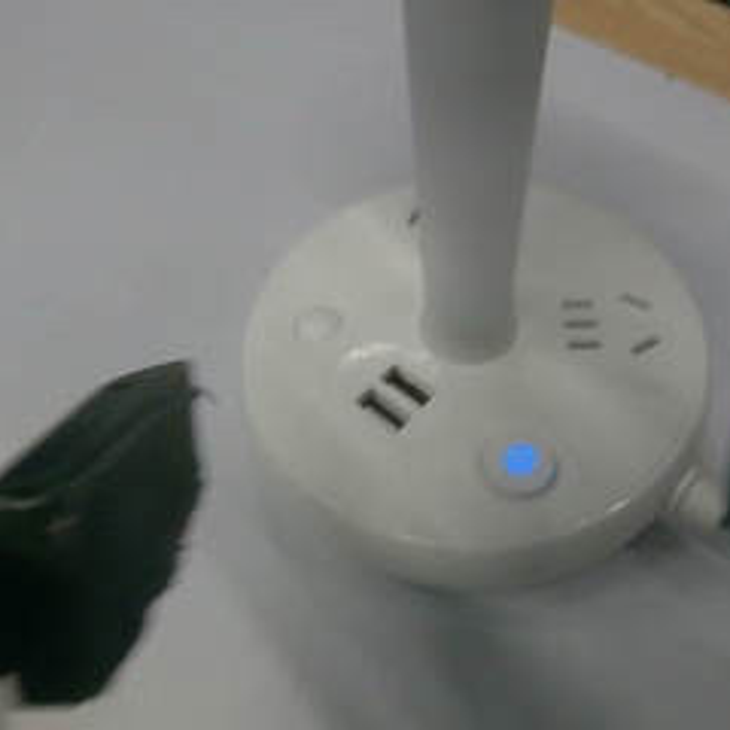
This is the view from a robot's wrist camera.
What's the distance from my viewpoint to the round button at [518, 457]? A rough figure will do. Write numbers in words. Fourteen centimetres.
